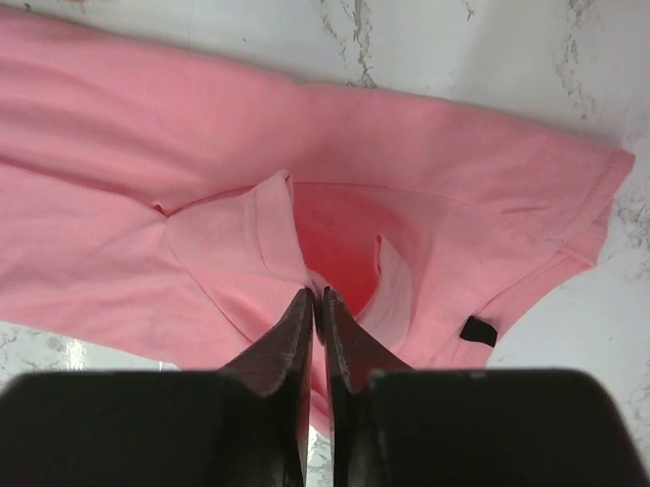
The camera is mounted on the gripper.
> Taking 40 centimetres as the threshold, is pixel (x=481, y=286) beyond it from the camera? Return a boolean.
False
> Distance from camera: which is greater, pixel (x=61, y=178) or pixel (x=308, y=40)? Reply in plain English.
Pixel (x=61, y=178) is further away.
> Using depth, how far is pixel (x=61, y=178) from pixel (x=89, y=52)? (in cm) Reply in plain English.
They're about 7.7 centimetres apart.
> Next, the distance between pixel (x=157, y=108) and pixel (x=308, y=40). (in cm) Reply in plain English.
Estimated: 8.9 centimetres.
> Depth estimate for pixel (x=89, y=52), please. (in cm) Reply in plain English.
It's roughly 20.6 centimetres from the lens.
